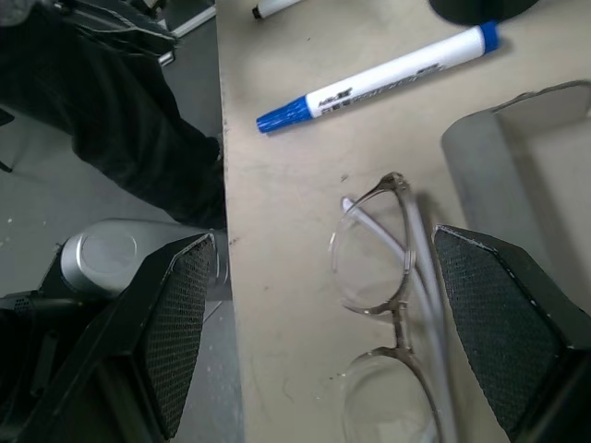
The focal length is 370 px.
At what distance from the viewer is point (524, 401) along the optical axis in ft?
0.21

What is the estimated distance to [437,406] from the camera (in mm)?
135

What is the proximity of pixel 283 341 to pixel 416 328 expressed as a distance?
0.196 ft

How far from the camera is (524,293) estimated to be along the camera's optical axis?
0.07 meters

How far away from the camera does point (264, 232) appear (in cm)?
19.3

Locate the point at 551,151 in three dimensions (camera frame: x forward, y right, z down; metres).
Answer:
(0.149, 0.108, -0.027)

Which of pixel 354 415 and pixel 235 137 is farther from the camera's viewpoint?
pixel 235 137

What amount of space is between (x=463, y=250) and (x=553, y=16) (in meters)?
0.16

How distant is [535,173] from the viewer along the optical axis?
0.15 metres

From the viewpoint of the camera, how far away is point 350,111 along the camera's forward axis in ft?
0.65

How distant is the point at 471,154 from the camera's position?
0.13m

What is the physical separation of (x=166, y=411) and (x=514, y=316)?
68mm

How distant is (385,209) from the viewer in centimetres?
17.0

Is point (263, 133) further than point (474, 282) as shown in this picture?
Yes

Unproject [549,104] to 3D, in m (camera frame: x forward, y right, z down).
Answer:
(0.151, 0.108, -0.047)

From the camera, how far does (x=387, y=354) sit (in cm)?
14.7

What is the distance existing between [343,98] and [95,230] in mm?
307

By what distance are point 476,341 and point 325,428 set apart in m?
0.09

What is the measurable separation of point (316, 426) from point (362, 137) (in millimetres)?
138

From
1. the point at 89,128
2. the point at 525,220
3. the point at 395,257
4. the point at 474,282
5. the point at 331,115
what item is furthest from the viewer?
the point at 89,128

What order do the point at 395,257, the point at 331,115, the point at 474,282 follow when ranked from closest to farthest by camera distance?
1. the point at 474,282
2. the point at 395,257
3. the point at 331,115

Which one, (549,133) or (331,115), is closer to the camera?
(549,133)

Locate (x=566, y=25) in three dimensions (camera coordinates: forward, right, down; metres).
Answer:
(0.167, 0.127, -0.089)
